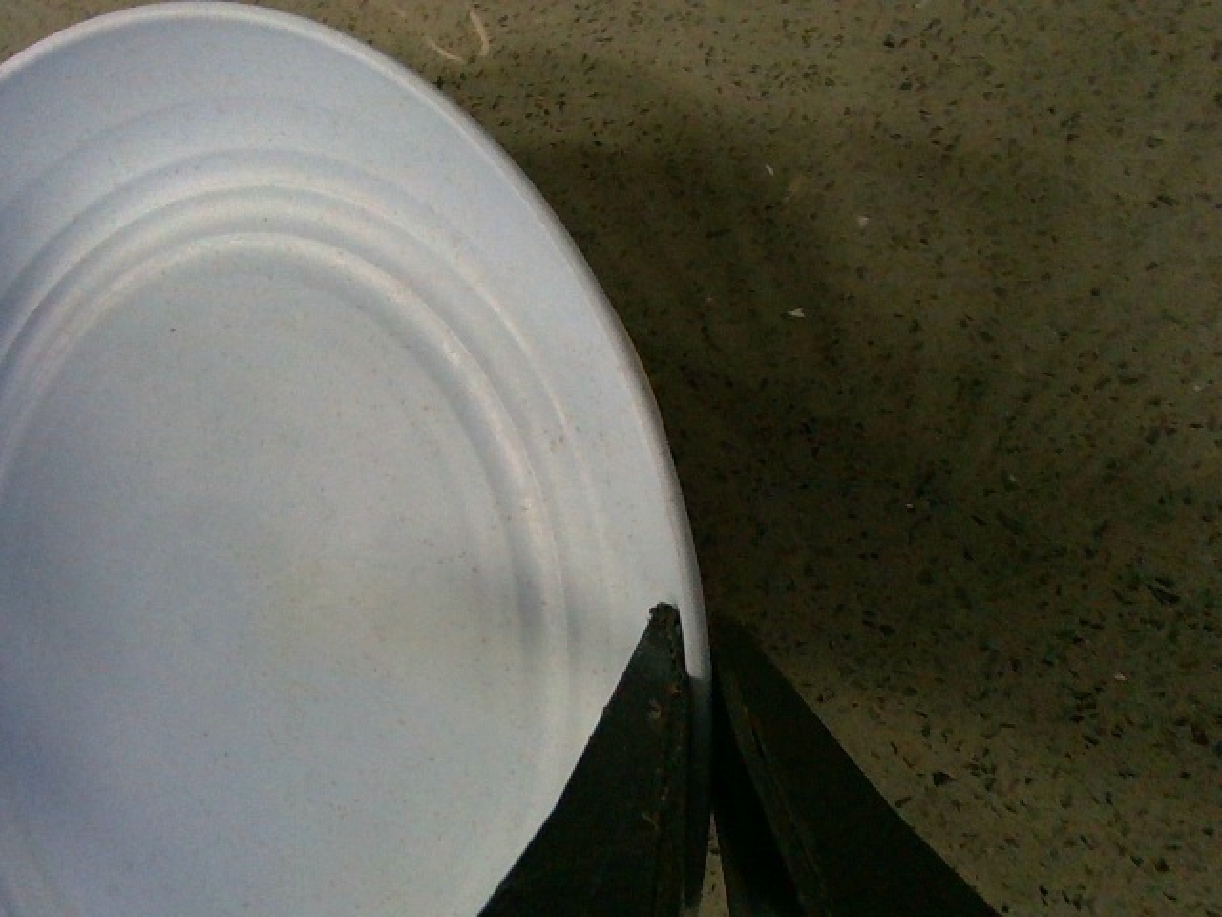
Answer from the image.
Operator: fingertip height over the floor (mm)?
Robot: 54 mm
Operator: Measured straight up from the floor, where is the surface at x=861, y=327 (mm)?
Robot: 0 mm
